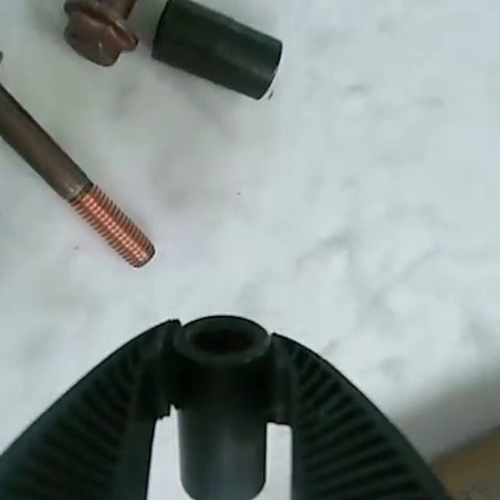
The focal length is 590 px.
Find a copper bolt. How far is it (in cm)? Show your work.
Location: (98, 32)
Edge pixels: (64, 7), (126, 18)
Size in the image = sqrt((126 - 64)^2 + (18 - 7)^2) = 63 px
Real size ≈ 1.8 cm
Depth = focal length * real size / size in the image = 590 * 1.8 / 63 = 16.9 cm
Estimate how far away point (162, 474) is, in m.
0.207
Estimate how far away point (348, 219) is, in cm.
20.9
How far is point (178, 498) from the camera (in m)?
0.210
